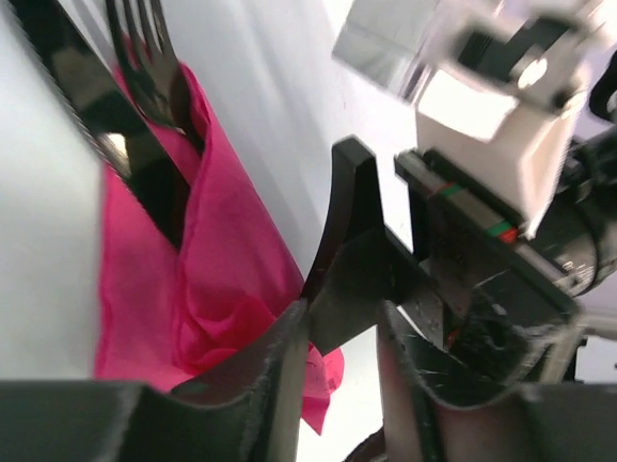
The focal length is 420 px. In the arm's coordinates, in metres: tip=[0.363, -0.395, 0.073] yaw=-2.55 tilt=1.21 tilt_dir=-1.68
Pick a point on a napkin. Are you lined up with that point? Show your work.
Napkin: pixel (231, 277)
Spot straight below the gripper: (340, 308)
Error right in the image: about 0.006 m, ignoring height (the point only appears left of the landing spot because of the viewpoint)
Error up in the image: about 0.008 m
Image right, in the arm's axes = (cos(yaw), sin(yaw)) = (cos(-2.55), sin(-2.55)) = (-0.830, -0.558)
Image up, in the arm's axes = (-sin(yaw), cos(yaw)) = (0.558, -0.830)
Move = error right * image right + error up * image up = 0.006 * (-0.830, -0.558) + 0.008 * (0.558, -0.830) = (-0.001, -0.010) m
New position = tip + move = (0.363, -0.395) + (-0.001, -0.010) = (0.362, -0.405) m
Distance to move = sqrt((-0.001)^2 + (-0.010)^2) = 0.010 m
Lined up (within 0.02 m)? 0.010 < 0.02, so yes
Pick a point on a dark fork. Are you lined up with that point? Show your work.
Dark fork: pixel (148, 64)
Spot straight below the gripper: (340, 308)
Error right in the image: about -0.031 m
Error up in the image: about 0.086 m
Image right, in the arm's axes = (cos(yaw), sin(yaw)) = (cos(-2.55), sin(-2.55)) = (-0.830, -0.558)
Image up, in the arm's axes = (-sin(yaw), cos(yaw)) = (0.558, -0.830)
Move = error right * image right + error up * image up = -0.031 * (-0.830, -0.558) + 0.086 * (0.558, -0.830) = (0.074, -0.054) m
New position = tip + move = (0.363, -0.395) + (0.074, -0.054) = (0.437, -0.449) m
Distance to move = sqrt(0.074^2 + (-0.054)^2) = 0.092 m
Lined up (within 0.02 m)? 0.092 >= 0.02, so no
